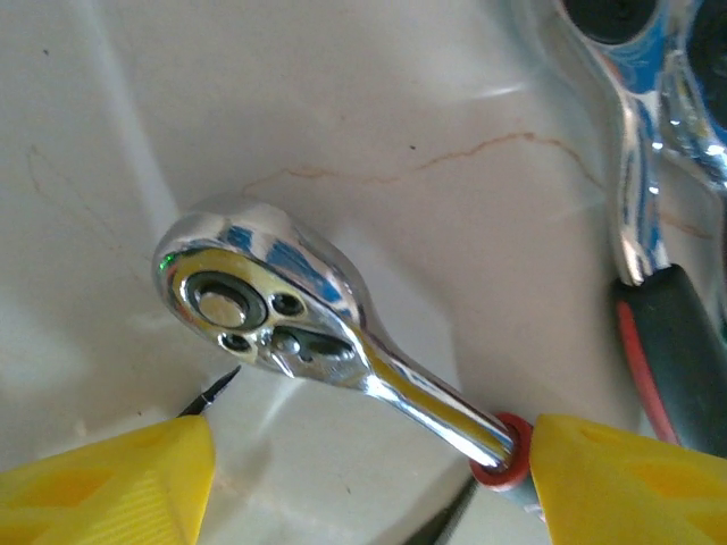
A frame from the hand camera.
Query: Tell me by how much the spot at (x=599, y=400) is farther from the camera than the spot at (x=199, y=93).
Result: 4 cm
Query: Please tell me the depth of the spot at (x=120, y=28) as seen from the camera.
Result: 7 cm
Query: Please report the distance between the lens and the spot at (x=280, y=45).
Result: 8 cm
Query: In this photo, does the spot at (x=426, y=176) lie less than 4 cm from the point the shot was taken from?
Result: no
